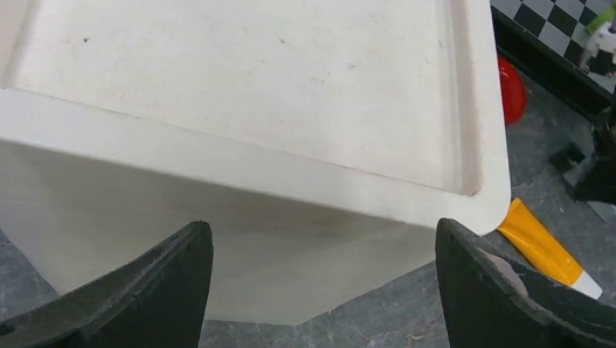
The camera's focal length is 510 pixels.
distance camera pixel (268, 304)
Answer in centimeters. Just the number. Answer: 31.1
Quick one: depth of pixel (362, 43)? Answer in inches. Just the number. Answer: 8.2
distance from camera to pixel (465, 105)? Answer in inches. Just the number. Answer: 8.1
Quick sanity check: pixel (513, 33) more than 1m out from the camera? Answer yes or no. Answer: no
